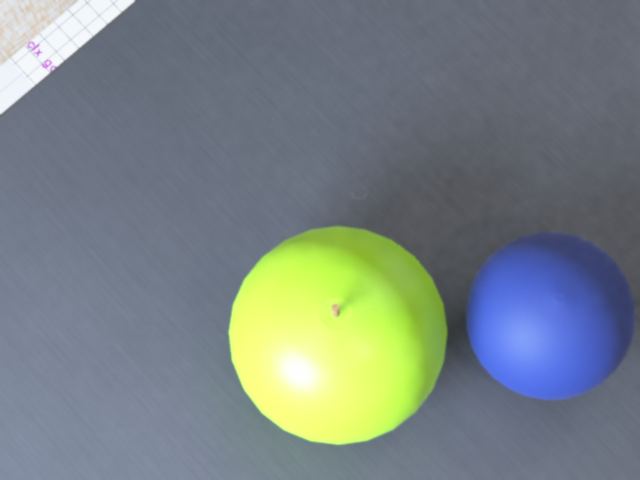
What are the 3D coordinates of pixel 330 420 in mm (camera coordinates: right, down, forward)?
(3, 58, 482)

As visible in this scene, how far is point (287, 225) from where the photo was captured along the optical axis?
0.551m

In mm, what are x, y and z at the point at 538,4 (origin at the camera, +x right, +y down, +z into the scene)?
(82, -89, 570)

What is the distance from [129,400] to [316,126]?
0.122 metres

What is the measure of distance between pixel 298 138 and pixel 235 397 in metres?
0.099

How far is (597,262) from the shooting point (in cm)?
49.3

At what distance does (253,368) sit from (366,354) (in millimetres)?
38

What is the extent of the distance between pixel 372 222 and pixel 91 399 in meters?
0.119

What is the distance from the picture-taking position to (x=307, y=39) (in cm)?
56.9

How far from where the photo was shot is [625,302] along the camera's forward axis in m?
0.494

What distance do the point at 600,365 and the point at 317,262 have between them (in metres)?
0.098

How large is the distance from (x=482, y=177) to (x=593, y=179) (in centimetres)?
4.0

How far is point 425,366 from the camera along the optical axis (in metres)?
0.486

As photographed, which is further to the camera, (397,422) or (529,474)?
(529,474)

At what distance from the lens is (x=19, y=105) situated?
56.7 cm

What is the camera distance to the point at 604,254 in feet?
1.642

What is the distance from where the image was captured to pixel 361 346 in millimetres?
473

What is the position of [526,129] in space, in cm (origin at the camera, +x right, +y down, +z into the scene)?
(7.6, -4.1, 55.8)

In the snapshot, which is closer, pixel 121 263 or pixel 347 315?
pixel 347 315

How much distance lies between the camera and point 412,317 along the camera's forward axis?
0.481m
